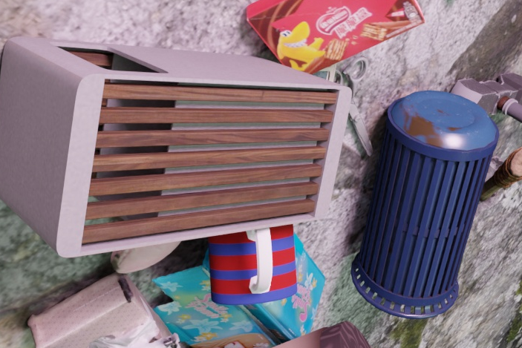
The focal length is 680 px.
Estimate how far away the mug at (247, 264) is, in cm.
58.1
